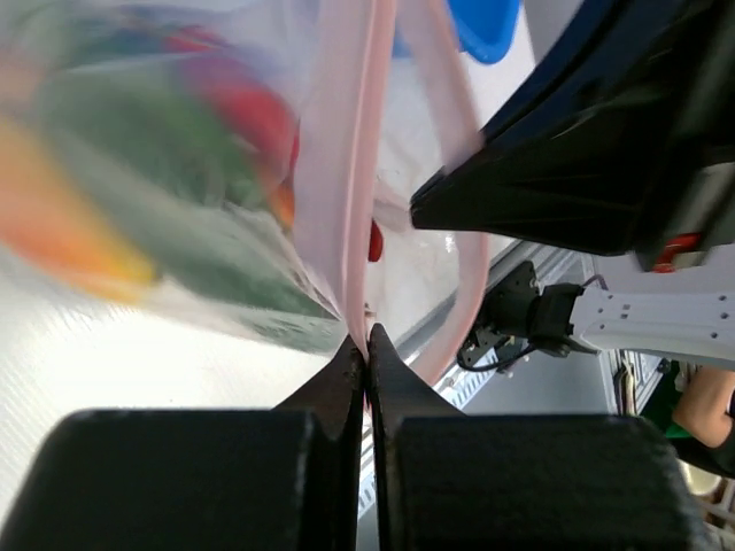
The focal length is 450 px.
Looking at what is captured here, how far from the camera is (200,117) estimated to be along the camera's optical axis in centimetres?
36.8

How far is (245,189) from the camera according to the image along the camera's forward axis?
397 mm

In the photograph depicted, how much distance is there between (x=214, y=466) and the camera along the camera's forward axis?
3.2 cm

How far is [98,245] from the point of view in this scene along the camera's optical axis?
325mm

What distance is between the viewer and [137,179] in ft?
1.11

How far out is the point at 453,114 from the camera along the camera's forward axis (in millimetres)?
159

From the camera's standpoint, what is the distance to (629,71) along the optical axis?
11.8 cm

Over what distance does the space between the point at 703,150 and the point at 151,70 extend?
0.36 metres

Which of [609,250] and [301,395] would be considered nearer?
[301,395]

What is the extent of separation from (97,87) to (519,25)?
56.5 centimetres

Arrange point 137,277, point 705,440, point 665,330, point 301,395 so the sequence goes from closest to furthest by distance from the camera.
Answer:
point 301,395, point 137,277, point 665,330, point 705,440

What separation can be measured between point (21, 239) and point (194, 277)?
0.12 m

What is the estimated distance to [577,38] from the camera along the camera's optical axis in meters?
0.14

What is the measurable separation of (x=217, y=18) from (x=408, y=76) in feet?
0.73

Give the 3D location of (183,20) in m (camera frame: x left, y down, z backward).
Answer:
(0.149, -0.204, -0.350)

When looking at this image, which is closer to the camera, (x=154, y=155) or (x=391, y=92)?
(x=154, y=155)

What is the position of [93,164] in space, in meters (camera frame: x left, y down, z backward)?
(0.200, -0.082, -0.319)

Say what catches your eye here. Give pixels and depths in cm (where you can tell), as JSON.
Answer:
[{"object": "clear bag", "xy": [230, 287]}, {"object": "food", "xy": [138, 149], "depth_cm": 33.9}, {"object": "blue bin", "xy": [482, 23], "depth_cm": 43.7}]
